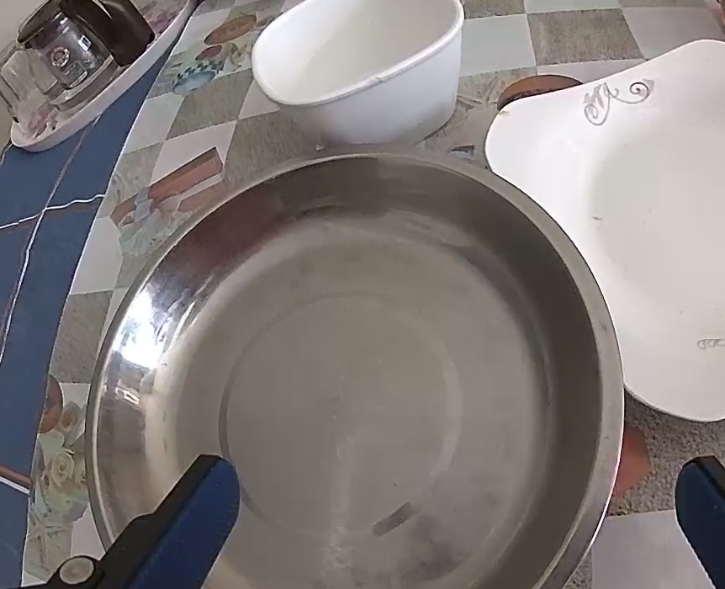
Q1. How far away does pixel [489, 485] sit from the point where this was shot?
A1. ~176 millimeters.

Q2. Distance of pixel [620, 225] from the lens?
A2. ~198 millimeters.

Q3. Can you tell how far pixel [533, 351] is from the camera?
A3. ~189 millimeters.

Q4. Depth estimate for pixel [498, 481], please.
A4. ~175 millimeters.

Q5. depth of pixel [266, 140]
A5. ~310 millimeters.

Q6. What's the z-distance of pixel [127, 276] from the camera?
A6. ~299 millimeters.

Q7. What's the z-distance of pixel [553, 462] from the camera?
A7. ~166 millimeters.

